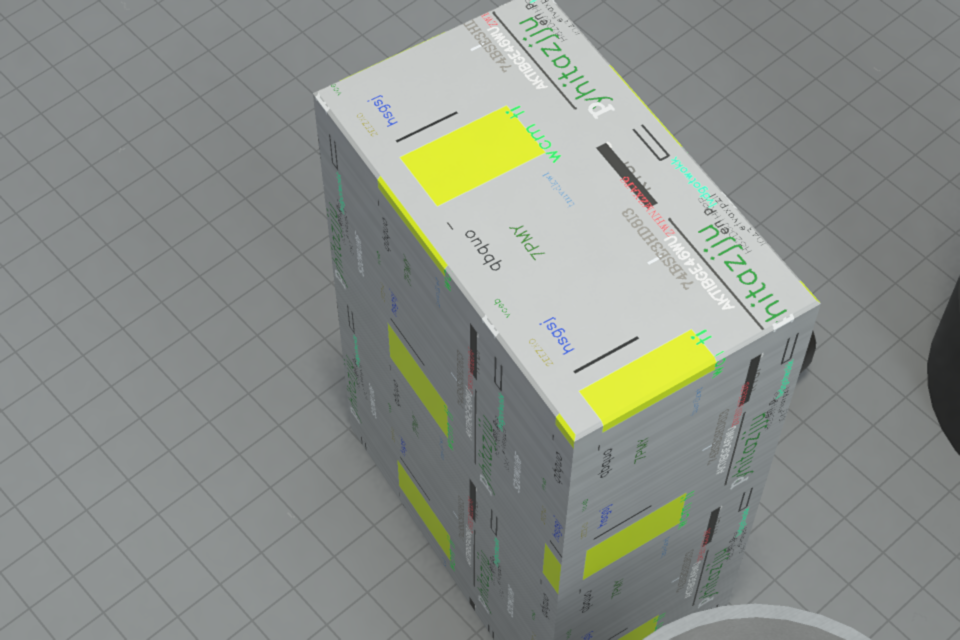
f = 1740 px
* **Distance (the box seen at column 553, row 328, the point at column 366, row 383):** 12.5 cm
* **the box seen at column 553, row 328 z distance from camera:** 34.7 cm
* **farther target (the point at column 954, row 244, the point at column 366, row 383):** the point at column 954, row 244
* **depth of the point at column 600, row 103:** 37.8 cm
* **the point at column 464, row 432 depth value:** 40.0 cm
* **the point at column 945, row 386 depth from viewpoint:** 49.8 cm
* **camera-to-point at column 613, row 56 distance:** 58.5 cm
